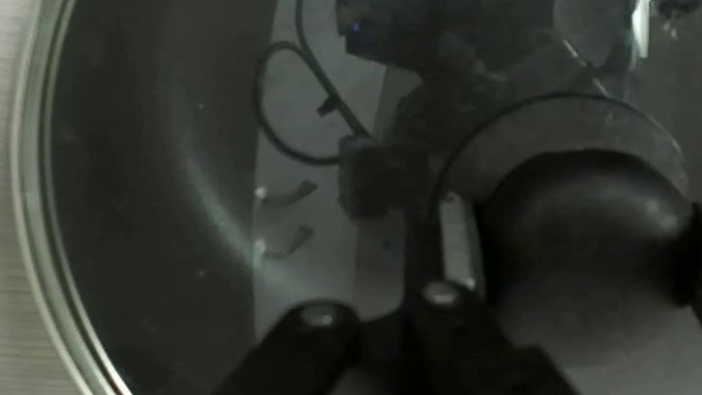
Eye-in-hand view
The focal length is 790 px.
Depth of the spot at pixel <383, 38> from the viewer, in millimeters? I'd say 202 mm.
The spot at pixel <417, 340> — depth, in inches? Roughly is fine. Its depth is about 5 in.
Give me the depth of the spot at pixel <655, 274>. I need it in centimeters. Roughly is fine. Maybe 15 cm.
